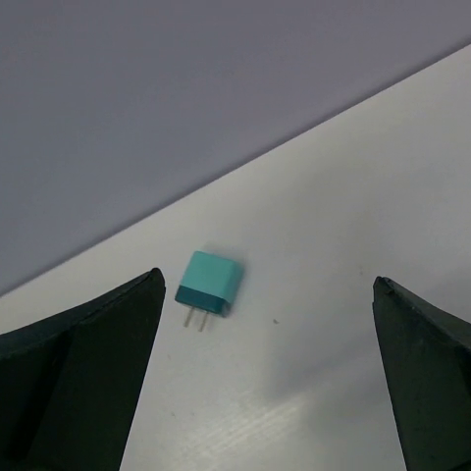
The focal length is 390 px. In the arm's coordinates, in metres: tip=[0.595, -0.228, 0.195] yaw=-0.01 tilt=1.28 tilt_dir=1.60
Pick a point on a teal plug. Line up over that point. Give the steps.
Teal plug: pixel (211, 280)
Going straight down, the gripper lands at: (304, 341)
Gap right in the image ≈ -0.070 m
Gap up in the image ≈ 0.043 m
Image right, in the arm's axes = (cos(yaw), sin(yaw)) = (cos(-0.01), sin(-0.01)) = (1.000, -0.010)
Image up, in the arm's axes = (-sin(yaw), cos(yaw)) = (0.010, 1.000)
Move = gap right × image right + gap up × image up = -0.070 × (1.000, -0.010) + 0.043 × (0.010, 1.000) = (-0.070, 0.044) m
New position = tip + move = (0.595, -0.228) + (-0.070, 0.044) = (0.525, -0.184) m
Distance to move = √((-0.070)² + 0.044²) = 0.083 m
Lined up already (within 0.02 m)? 0.083 ≥ 0.02, so no
